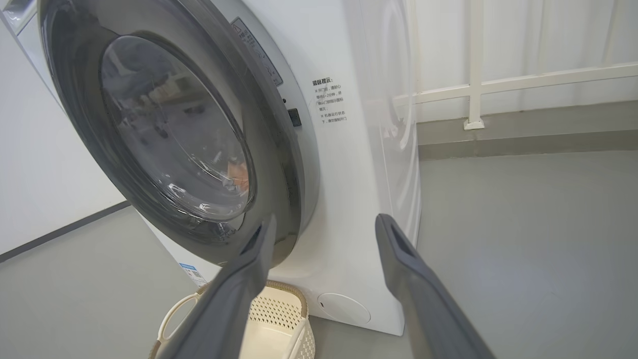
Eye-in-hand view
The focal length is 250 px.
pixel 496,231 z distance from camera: 0.595 metres
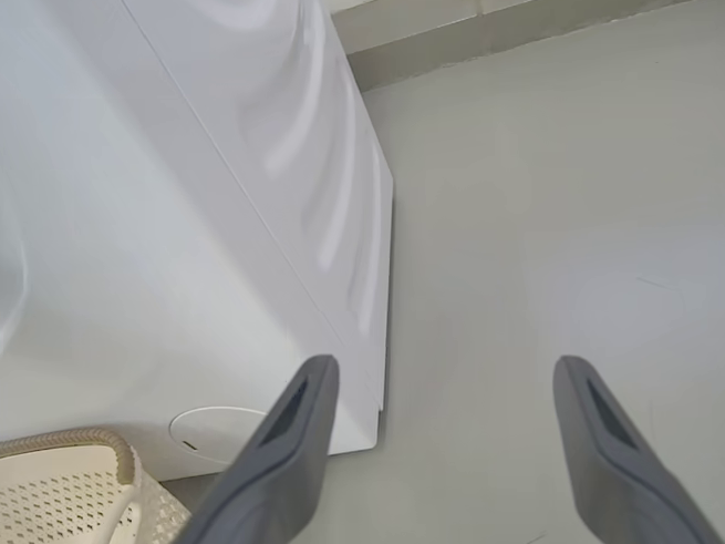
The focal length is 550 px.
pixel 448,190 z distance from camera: 0.688 metres
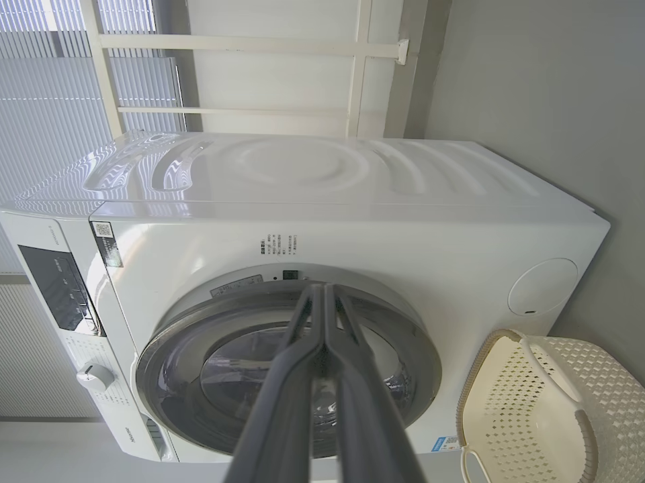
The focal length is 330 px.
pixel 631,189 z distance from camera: 0.406 metres
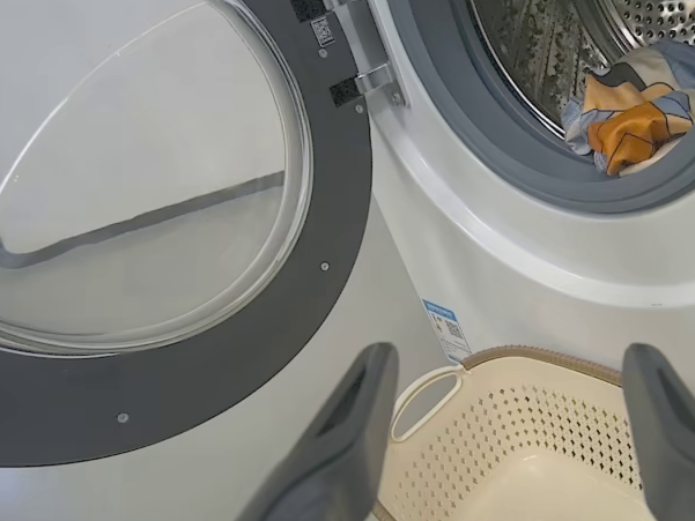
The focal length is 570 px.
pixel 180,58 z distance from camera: 0.486 metres
